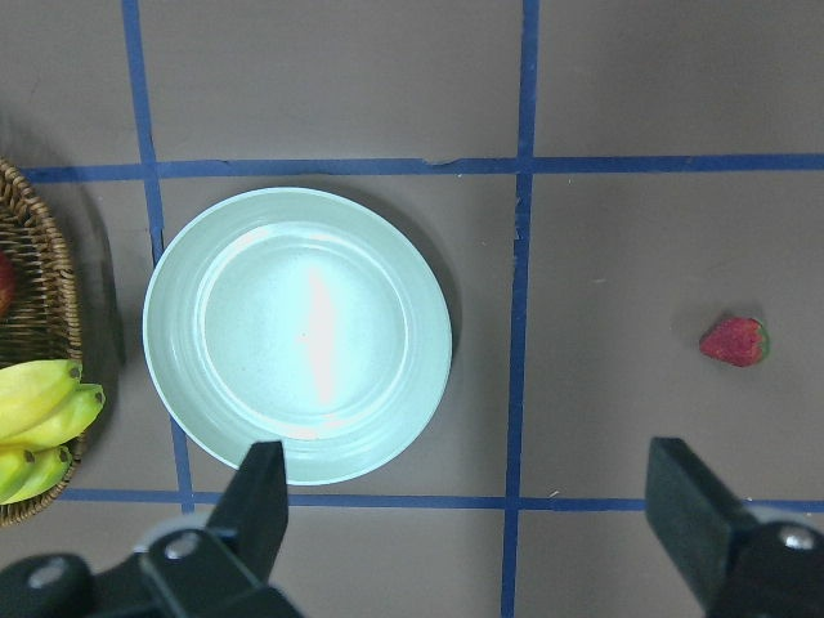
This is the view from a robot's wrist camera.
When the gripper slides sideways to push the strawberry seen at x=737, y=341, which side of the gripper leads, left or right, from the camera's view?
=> right
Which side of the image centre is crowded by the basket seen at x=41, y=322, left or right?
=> left
